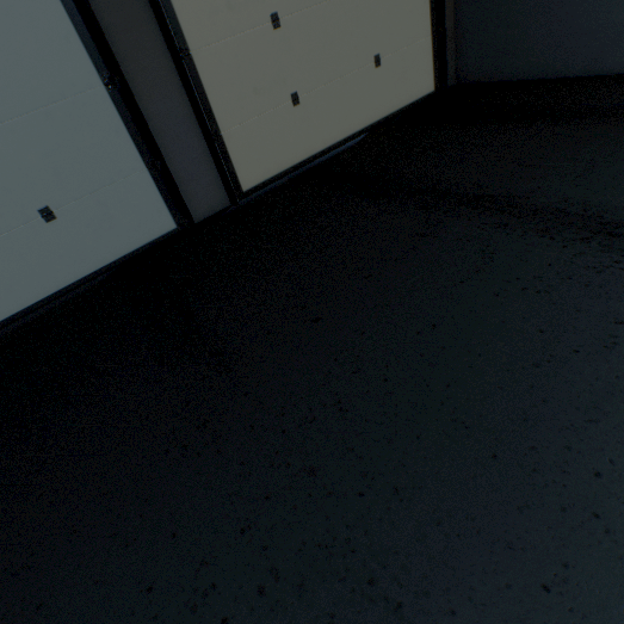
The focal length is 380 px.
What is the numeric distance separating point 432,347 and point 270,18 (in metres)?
2.60

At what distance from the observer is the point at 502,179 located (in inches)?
86.3

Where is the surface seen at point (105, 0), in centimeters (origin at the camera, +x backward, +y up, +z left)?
(-205, 178, 118)

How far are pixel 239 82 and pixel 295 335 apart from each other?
81.3 inches

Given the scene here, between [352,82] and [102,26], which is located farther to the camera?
[352,82]

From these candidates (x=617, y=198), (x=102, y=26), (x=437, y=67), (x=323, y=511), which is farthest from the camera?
(x=437, y=67)

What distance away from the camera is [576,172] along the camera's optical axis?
6.73 feet

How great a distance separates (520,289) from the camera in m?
1.51

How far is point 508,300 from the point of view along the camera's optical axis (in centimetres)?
148

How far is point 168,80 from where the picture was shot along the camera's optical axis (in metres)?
2.40

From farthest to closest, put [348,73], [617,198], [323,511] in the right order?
[348,73]
[617,198]
[323,511]

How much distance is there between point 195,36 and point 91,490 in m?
2.63

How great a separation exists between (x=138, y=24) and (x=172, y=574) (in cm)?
279

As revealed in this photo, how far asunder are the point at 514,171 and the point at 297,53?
1803mm

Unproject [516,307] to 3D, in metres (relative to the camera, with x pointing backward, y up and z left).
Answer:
(-1.45, 0.02, -0.74)

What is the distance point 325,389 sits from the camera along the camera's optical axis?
137 centimetres

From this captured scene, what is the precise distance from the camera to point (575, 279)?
1481 millimetres

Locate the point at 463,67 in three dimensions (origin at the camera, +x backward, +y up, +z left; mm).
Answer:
(-3785, 2412, -1478)

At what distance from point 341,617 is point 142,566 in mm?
566

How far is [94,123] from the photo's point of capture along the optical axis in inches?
87.9

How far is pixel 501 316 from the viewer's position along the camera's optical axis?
143cm

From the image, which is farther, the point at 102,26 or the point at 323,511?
the point at 102,26

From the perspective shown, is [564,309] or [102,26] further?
[102,26]
